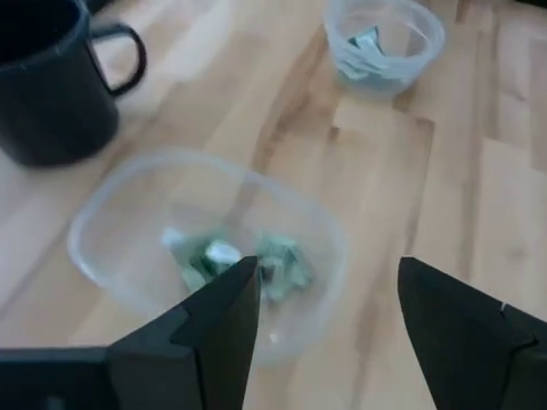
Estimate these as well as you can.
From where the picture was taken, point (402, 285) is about 3.9 in away.
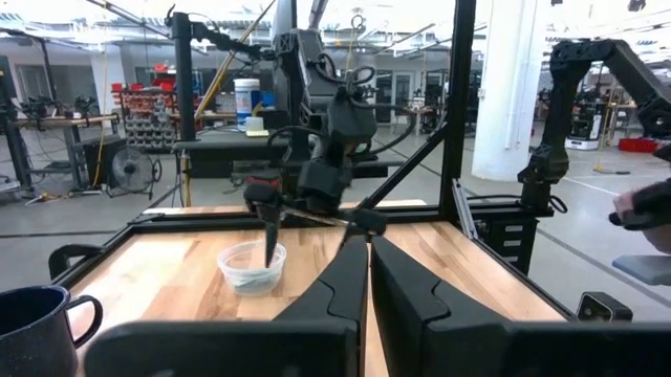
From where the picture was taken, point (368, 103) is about 16.5 in away.
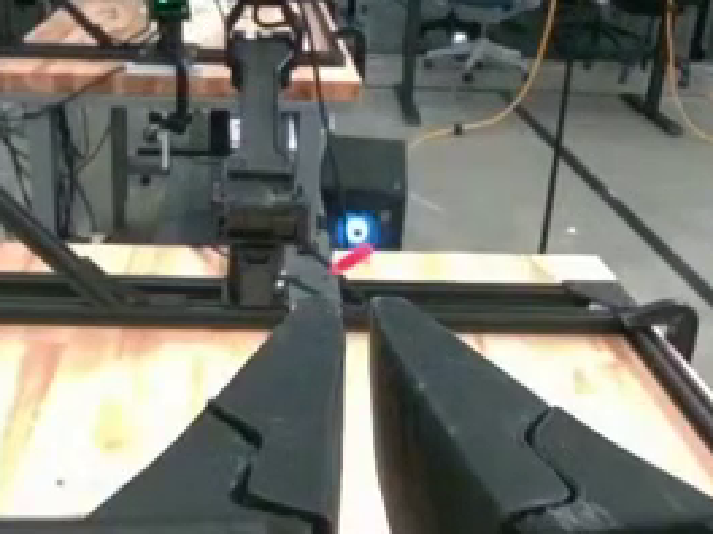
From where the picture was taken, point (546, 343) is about 34.2 in away.
